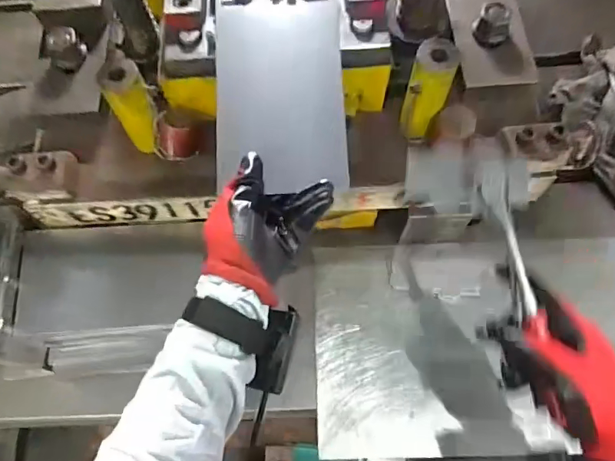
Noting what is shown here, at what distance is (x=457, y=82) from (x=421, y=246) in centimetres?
19.3

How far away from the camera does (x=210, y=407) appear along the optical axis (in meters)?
0.309

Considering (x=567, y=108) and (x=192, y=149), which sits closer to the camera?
(x=192, y=149)

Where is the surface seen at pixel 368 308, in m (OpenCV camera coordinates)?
(0.077, 0.103, 0.581)

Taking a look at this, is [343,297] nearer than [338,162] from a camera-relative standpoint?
No

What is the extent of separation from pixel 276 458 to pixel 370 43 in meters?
1.064

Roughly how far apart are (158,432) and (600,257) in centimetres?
56.0

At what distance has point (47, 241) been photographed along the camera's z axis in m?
0.504

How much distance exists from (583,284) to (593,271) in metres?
0.020

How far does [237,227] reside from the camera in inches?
14.18

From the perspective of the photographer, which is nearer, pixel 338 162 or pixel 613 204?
pixel 338 162

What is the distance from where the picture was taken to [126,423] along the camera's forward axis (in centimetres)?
30.4

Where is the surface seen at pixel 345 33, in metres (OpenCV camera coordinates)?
(0.036, -0.189, 0.468)

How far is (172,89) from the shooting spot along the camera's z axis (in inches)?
19.91

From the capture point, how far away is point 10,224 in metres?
0.489

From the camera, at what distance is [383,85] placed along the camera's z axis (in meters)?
0.510

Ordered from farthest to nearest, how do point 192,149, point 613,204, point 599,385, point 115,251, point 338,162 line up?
1. point 613,204
2. point 115,251
3. point 192,149
4. point 338,162
5. point 599,385

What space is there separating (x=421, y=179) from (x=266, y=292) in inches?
7.27

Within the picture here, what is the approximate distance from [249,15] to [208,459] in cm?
41.4

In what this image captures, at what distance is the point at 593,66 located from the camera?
2.360ft

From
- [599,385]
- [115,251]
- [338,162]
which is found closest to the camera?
[599,385]

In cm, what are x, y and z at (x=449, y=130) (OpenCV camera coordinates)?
(14.3, -9.8, 48.1)

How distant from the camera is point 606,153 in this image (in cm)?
64.5
